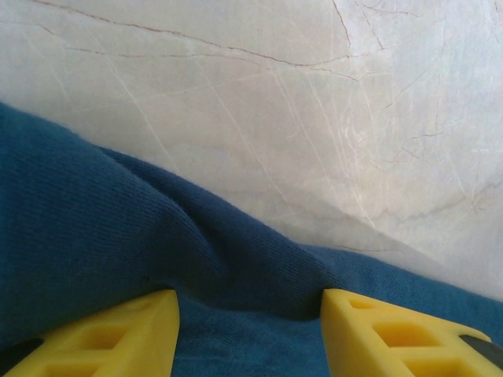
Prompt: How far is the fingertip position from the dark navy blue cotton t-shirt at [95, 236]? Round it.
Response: 5 centimeters

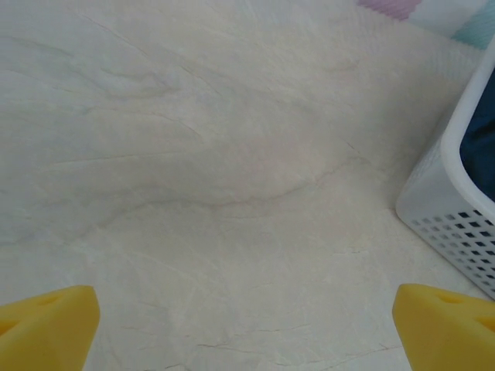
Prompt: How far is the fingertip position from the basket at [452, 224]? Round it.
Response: 23 centimeters

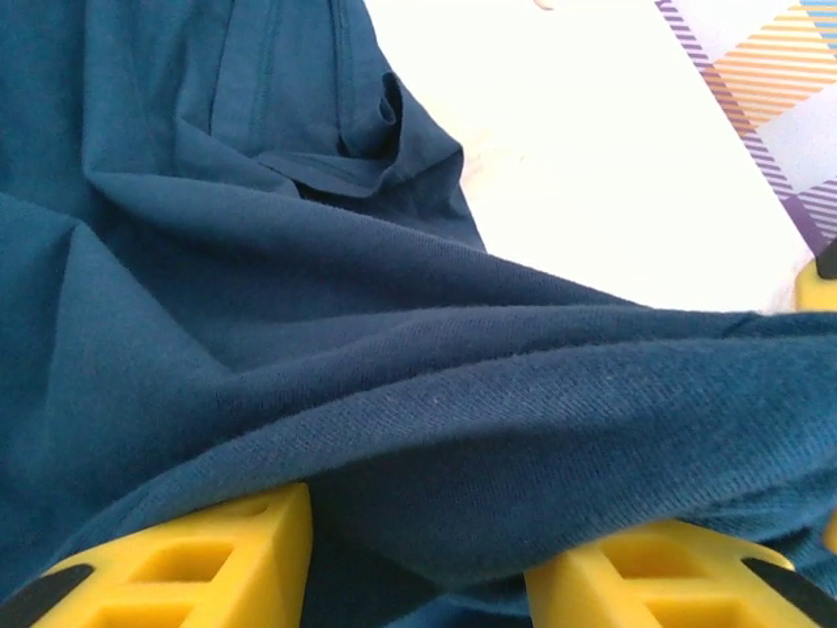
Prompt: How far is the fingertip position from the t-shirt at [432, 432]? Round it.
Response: 3 centimeters

